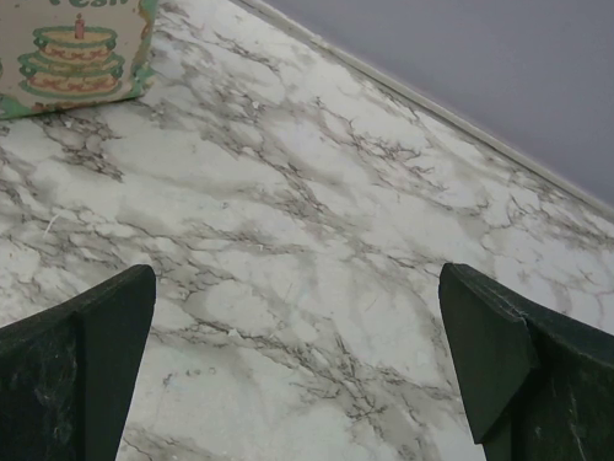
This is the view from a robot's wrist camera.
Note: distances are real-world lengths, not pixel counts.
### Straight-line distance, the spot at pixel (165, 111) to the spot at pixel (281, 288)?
24.4 cm.

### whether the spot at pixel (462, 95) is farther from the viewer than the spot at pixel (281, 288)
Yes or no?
Yes.

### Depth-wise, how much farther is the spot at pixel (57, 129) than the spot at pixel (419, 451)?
8.1 cm.

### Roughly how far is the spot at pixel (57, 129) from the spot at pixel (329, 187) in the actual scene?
29.1 cm.

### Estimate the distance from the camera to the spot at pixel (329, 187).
54.0 cm.

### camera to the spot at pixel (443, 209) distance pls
56.2 cm.

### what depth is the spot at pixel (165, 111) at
54.0 cm.

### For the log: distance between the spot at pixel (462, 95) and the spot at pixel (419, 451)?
45.0 cm.

